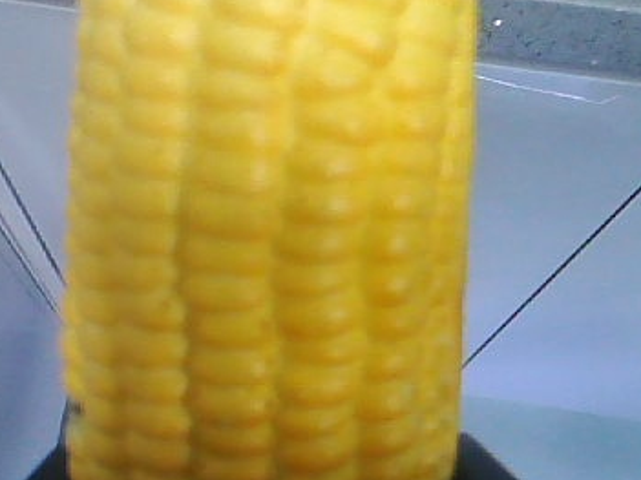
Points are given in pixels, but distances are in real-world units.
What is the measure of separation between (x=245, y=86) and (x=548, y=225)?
542 millimetres

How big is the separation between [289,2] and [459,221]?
29mm

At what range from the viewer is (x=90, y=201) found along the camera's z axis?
8.7 cm

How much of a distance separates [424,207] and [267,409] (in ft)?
0.081

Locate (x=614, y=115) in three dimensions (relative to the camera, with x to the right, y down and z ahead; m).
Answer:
(0.145, -0.061, 0.463)

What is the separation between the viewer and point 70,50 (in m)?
0.441

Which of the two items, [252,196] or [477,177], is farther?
[477,177]

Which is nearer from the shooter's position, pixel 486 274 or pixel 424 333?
pixel 424 333

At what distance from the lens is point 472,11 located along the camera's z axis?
0.309 feet

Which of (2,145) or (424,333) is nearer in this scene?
(424,333)

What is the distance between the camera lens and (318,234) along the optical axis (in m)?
0.083

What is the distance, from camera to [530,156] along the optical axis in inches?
20.12

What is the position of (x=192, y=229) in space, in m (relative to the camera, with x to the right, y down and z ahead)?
(-0.012, -0.001, 0.082)

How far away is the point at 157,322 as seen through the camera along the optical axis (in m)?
0.083

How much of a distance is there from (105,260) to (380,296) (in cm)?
2.6

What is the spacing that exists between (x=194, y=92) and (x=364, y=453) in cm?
3.8

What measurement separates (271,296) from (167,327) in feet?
0.033

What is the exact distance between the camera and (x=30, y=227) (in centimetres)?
74.0

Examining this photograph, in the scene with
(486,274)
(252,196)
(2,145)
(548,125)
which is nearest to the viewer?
(252,196)

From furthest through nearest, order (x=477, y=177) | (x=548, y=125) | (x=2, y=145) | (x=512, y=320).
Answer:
(x=512, y=320), (x=2, y=145), (x=477, y=177), (x=548, y=125)

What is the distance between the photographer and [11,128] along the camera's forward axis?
56.8 cm

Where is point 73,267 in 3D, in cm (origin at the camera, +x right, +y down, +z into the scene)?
(-2.5, 0.3, 9.0)

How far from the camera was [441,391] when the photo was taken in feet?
0.310
